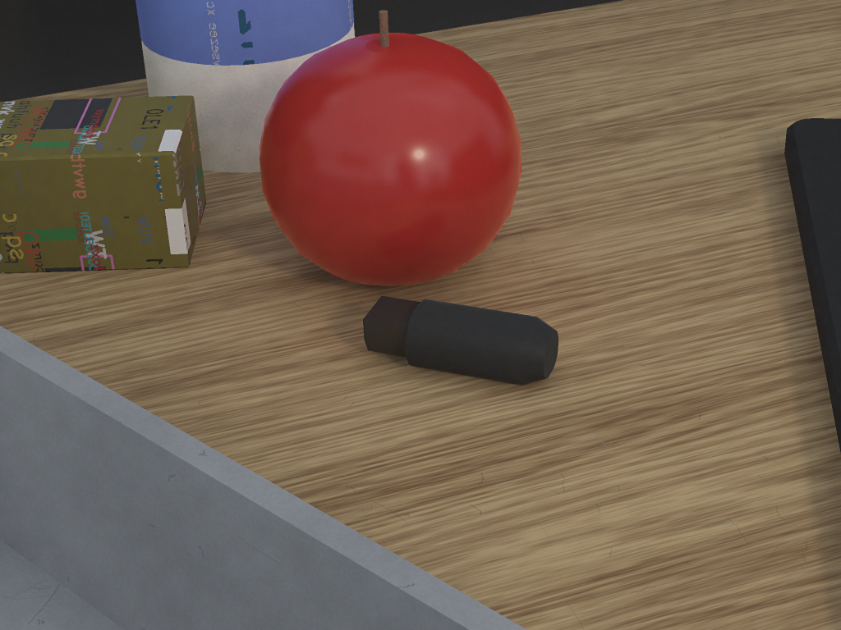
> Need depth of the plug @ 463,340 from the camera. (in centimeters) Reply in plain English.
From the viewpoint of this photo, the plug @ 463,340 is 41.6 cm away.
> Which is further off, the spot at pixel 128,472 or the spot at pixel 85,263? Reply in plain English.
Between the spot at pixel 128,472 and the spot at pixel 85,263, the one lying at greater depth is the spot at pixel 85,263.
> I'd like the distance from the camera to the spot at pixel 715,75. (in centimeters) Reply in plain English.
The spot at pixel 715,75 appears at a camera distance of 60.5 cm.
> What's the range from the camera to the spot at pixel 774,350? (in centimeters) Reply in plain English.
In camera coordinates, the spot at pixel 774,350 has a depth of 43.2 cm.
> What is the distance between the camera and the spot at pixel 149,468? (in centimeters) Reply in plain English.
The z-distance from the camera to the spot at pixel 149,468 is 30.0 cm.
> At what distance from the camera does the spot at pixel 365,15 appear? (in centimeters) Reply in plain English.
Relative to the camera, the spot at pixel 365,15 sits at a depth of 72.0 cm.
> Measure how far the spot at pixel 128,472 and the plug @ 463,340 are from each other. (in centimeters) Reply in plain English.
The real-world distance between the spot at pixel 128,472 and the plug @ 463,340 is approximately 13.2 cm.
